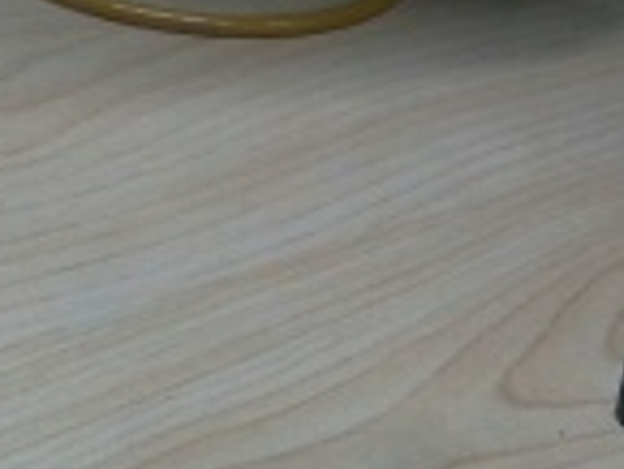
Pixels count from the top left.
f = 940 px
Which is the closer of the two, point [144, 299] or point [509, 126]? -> point [144, 299]
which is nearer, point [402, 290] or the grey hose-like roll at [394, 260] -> not found
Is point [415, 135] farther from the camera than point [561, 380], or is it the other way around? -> point [415, 135]
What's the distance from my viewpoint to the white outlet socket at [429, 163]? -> no white outlet socket in this image
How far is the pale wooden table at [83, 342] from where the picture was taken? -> 16 cm
